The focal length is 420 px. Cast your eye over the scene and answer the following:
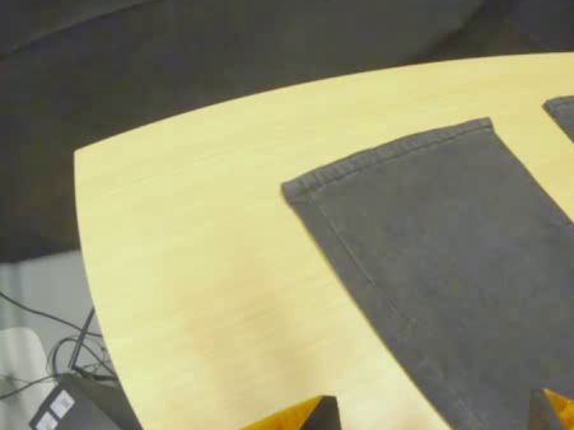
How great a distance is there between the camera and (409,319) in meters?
0.269

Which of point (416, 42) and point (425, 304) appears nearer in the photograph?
point (425, 304)

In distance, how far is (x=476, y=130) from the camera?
37.6cm

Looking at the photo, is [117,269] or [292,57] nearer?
[117,269]

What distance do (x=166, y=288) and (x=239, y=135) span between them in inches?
6.54

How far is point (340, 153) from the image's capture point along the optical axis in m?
0.354

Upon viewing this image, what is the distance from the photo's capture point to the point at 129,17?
2.237 feet

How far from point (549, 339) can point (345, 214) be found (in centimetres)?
19.8

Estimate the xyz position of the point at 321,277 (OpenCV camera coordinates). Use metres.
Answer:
(0.023, 0.050, 0.285)

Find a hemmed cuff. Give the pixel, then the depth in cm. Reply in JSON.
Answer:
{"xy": [386, 154], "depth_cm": 35.4}

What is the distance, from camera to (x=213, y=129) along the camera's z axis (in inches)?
14.68

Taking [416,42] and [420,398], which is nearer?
[420,398]

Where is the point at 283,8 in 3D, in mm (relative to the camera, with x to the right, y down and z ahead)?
(-50, -514, 810)

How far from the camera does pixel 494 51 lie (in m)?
1.128

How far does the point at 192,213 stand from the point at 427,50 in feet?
3.443

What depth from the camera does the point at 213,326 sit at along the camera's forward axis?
266mm

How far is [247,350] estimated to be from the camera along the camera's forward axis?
256 millimetres

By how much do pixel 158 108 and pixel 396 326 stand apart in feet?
2.715
